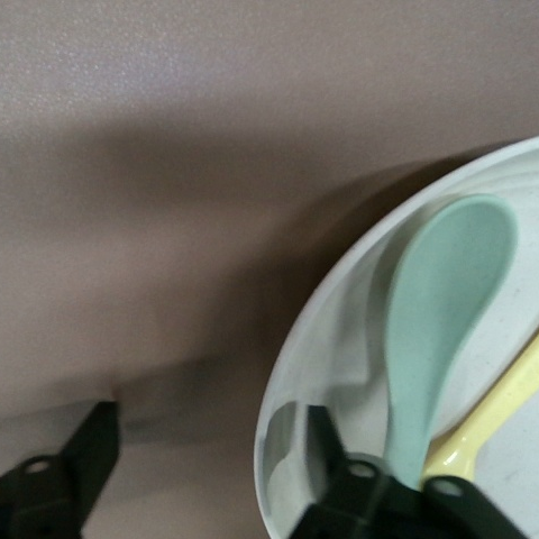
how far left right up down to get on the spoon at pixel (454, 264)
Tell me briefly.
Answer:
0.080 m right and 0.067 m up, then it's aligned.
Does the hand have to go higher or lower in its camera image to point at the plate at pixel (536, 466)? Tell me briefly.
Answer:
Down in the wrist-cam view.
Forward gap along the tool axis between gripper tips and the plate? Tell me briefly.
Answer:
Approx. 0.026 m.
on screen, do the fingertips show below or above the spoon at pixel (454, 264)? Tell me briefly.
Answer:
The fingertips appear below the spoon at pixel (454, 264) in the picture.
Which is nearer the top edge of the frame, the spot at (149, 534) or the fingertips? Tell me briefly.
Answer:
The fingertips are nearer the top of the frame than the spot at (149, 534).
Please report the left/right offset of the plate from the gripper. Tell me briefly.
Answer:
Best guess: 0.142 m right.
